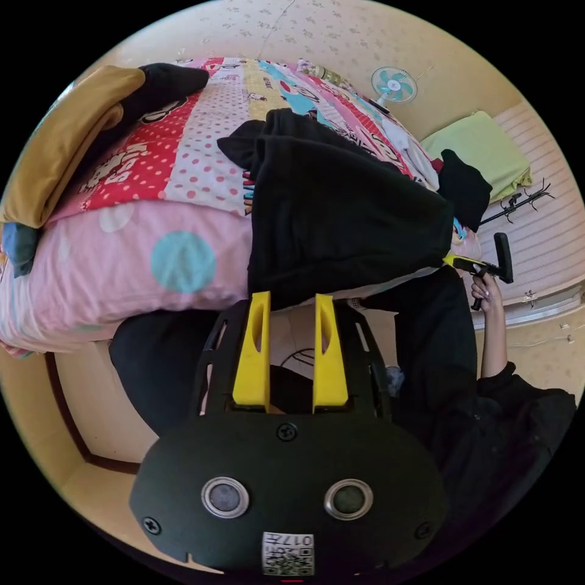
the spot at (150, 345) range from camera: 14.3 cm.
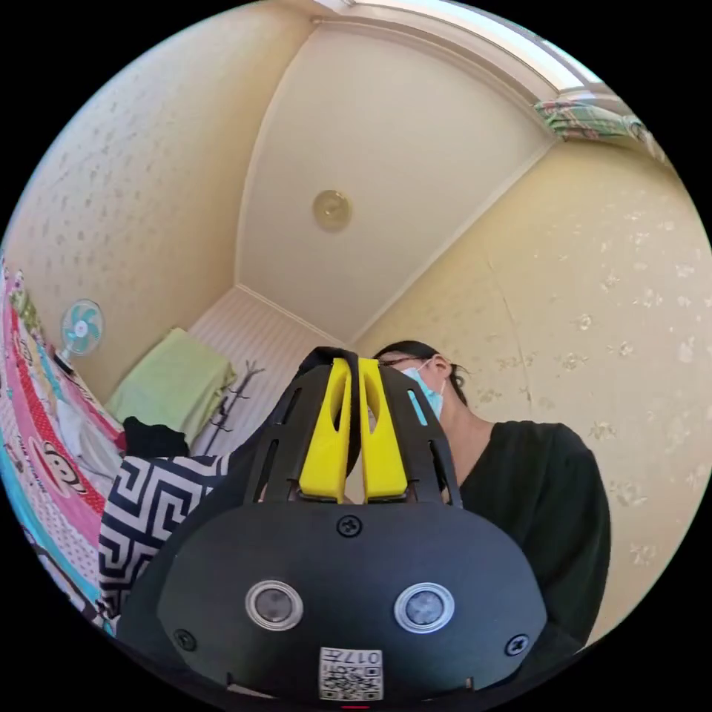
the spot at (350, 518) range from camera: 5.0 cm.
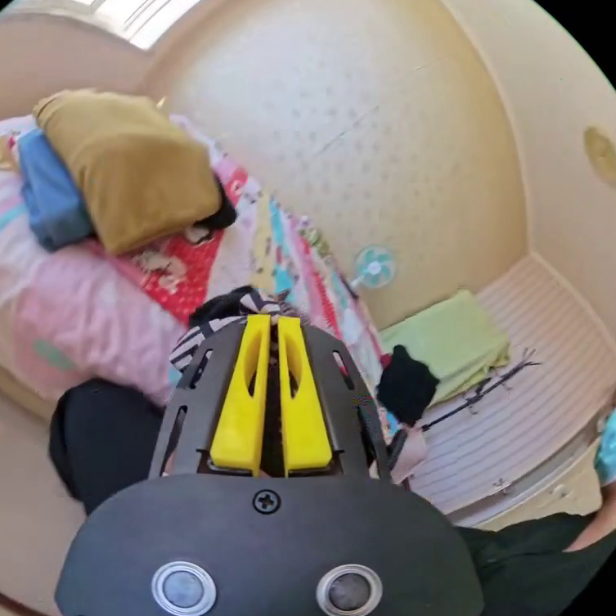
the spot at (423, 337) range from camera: 248.8 cm.
